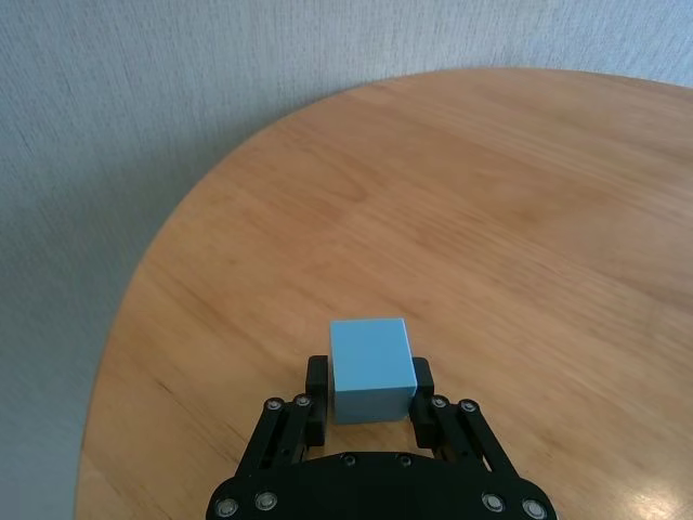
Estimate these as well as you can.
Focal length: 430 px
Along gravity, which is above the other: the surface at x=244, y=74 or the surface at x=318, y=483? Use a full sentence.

The one that's higher is the surface at x=318, y=483.

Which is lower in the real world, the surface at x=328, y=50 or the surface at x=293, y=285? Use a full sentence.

The one that's lower is the surface at x=293, y=285.

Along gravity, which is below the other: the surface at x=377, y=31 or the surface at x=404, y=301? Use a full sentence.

Of the surface at x=377, y=31 and the surface at x=404, y=301, the surface at x=404, y=301 is lower.

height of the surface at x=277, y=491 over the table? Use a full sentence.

Relative to the table, the height of the surface at x=277, y=491 is 5.3 cm.

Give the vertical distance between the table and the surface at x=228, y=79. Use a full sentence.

Relative to the table, the height of the surface at x=228, y=79 is 2.0 cm.

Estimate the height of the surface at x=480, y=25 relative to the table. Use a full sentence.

Relative to the table, the height of the surface at x=480, y=25 is 3.7 cm.

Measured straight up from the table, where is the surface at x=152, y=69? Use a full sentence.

Measured up from the table, the surface at x=152, y=69 is at 3.6 cm.

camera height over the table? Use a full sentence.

The camera is 17.0 cm above the table.

